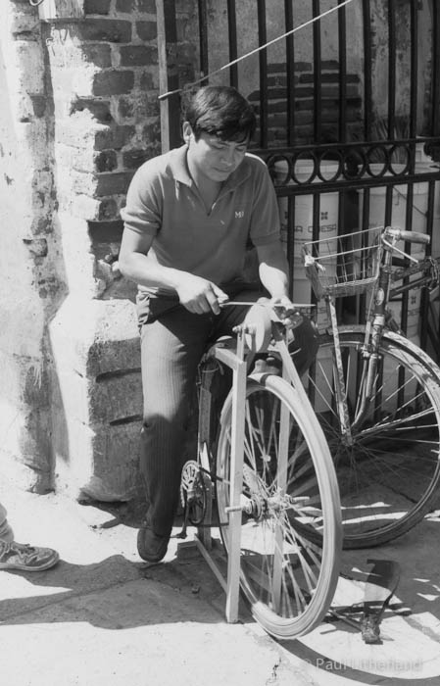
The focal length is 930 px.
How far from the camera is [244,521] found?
3955 mm

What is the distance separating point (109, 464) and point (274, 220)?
1.31 meters

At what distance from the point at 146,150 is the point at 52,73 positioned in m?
0.51

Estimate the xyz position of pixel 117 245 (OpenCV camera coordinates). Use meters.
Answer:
(-0.43, -0.41, 3.93)

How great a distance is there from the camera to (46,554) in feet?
12.3

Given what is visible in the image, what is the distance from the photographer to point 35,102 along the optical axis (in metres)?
3.91

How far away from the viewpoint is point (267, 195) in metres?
3.54

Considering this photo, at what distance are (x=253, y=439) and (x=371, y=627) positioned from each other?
84 cm

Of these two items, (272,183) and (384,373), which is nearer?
(272,183)

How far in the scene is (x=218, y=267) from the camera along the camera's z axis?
358cm

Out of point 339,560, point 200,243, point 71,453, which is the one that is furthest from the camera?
point 71,453

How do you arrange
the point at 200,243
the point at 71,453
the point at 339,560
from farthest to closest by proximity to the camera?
1. the point at 71,453
2. the point at 200,243
3. the point at 339,560

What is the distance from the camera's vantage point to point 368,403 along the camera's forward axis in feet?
12.5

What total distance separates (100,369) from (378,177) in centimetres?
151

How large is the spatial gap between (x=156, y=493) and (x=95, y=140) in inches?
55.9

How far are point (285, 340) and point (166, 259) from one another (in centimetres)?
64

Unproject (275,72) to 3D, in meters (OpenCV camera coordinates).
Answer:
(0.26, -1.28, 4.41)

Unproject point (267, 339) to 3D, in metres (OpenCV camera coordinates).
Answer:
(0.16, -0.01, 3.12)

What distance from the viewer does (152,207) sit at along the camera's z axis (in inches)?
134

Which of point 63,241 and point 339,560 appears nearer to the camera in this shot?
point 339,560

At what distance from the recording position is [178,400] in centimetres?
344

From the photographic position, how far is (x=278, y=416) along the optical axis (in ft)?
13.0

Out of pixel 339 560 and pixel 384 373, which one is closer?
pixel 339 560
